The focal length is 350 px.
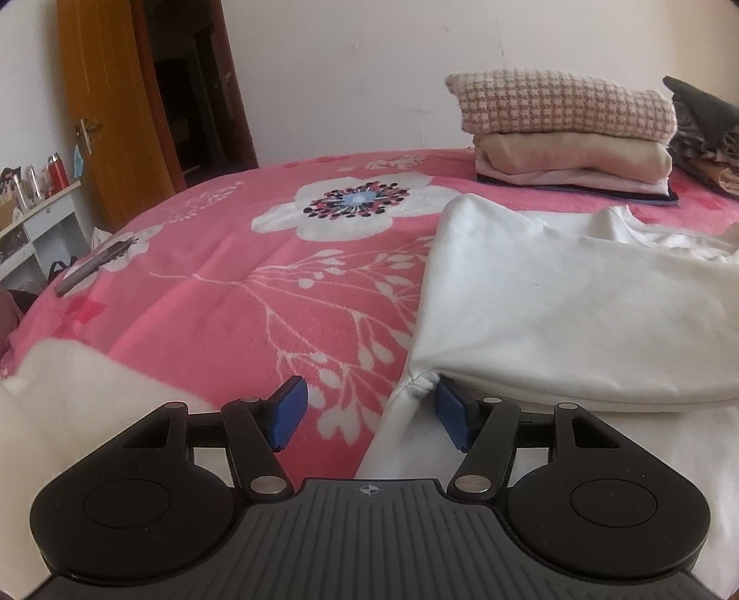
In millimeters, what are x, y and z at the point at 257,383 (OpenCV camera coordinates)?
(-60, 41, 172)

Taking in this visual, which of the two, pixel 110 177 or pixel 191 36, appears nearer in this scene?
pixel 110 177

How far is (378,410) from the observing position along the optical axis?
0.150 metres

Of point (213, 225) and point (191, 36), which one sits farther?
point (191, 36)

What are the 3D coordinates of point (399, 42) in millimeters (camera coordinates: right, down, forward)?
(107, -989, 1022)

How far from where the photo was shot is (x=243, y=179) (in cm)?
66.3

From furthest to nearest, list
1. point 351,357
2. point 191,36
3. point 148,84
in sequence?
point 191,36 → point 148,84 → point 351,357

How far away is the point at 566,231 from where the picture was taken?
0.794 feet

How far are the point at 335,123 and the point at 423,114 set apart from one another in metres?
0.374

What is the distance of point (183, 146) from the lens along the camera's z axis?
2.073m

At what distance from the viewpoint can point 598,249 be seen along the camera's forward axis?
20.8cm

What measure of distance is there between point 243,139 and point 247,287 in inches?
61.48

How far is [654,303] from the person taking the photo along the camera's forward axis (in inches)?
6.24

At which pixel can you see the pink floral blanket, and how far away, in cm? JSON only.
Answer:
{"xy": [222, 296], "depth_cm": 25.2}

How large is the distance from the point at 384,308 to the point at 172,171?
2158mm

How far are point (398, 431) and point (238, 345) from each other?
4.68 inches

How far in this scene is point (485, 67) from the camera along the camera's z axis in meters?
0.994

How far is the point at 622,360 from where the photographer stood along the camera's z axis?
0.130m
